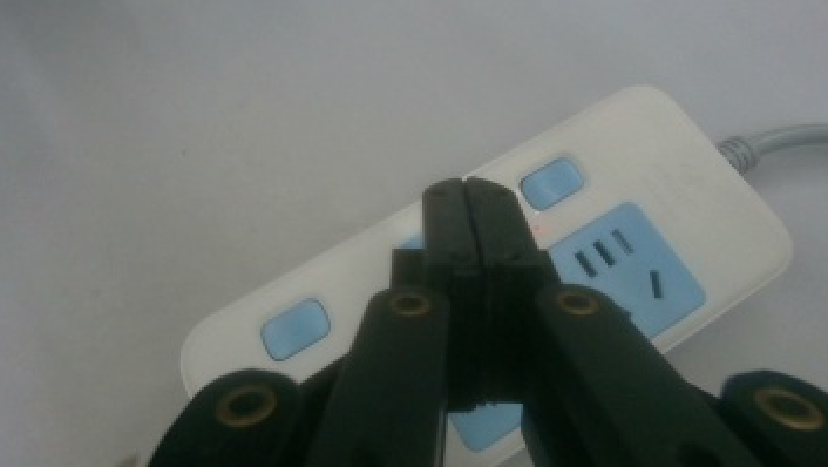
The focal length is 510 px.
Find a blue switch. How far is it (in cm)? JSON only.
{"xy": [557, 179], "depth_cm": 15.2}
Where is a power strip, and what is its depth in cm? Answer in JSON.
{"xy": [655, 228], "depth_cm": 14.5}
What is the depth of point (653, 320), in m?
0.135
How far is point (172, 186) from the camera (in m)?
0.188
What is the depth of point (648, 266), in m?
0.141
